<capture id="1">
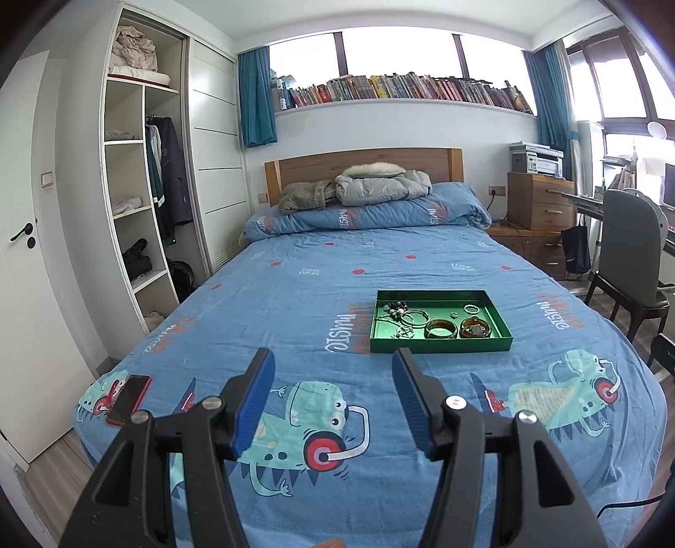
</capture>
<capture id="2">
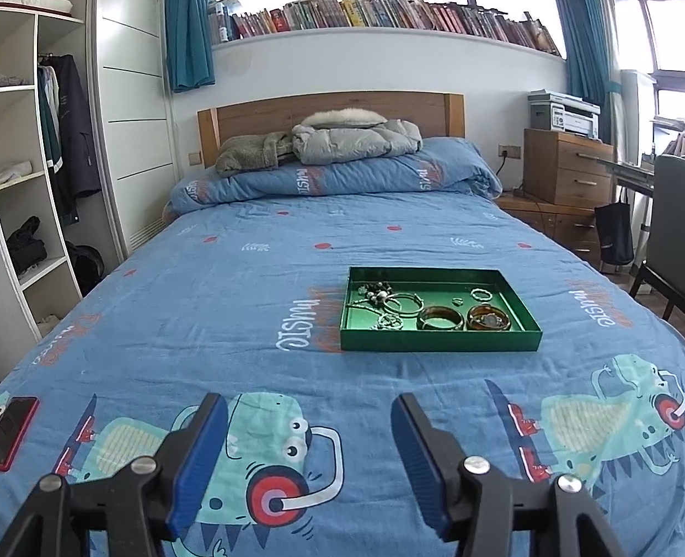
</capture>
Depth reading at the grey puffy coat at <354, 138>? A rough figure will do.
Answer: 1.4 m.
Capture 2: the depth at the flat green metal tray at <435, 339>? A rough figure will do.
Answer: 0.4 m.
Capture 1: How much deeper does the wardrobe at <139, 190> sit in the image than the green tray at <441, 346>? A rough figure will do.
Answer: 0.6 m.
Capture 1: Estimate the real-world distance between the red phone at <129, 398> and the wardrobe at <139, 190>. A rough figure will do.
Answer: 1.2 m.
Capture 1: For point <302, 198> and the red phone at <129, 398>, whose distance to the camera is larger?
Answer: Point <302, 198>.
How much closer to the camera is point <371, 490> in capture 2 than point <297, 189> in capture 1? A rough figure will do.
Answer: 1.3 m.
